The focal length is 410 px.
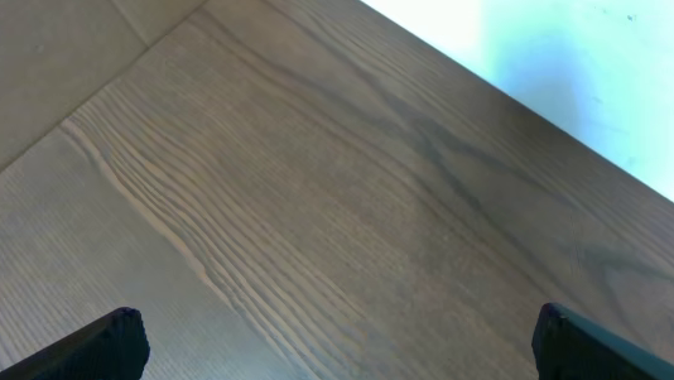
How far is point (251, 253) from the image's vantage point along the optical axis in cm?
40.2

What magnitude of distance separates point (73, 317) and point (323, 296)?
24.1cm

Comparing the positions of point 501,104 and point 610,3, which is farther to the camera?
point 501,104

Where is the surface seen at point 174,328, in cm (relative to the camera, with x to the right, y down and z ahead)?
(-15.1, 12.9, 38.0)

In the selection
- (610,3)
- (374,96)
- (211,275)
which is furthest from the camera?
(374,96)

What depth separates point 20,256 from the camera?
1.342 feet

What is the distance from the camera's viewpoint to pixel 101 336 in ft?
0.258

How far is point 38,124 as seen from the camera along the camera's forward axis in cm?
44.5

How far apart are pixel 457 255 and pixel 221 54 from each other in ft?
1.149

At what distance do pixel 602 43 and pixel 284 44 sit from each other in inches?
12.73

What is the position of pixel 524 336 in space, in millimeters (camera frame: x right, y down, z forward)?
(166, 130, 366)

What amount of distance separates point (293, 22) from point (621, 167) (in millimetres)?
396

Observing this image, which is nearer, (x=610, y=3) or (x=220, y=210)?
(x=610, y=3)

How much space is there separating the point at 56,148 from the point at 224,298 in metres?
0.264

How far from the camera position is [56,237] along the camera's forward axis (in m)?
0.414

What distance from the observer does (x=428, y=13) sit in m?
0.449

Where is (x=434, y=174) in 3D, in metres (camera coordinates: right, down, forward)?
(0.100, -0.016, 0.422)

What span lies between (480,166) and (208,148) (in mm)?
288

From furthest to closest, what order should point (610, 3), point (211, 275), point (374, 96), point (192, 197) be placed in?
point (374, 96)
point (192, 197)
point (211, 275)
point (610, 3)

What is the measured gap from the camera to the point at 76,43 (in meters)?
0.423

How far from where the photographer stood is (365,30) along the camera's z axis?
0.488 meters

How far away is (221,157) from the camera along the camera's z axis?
438mm
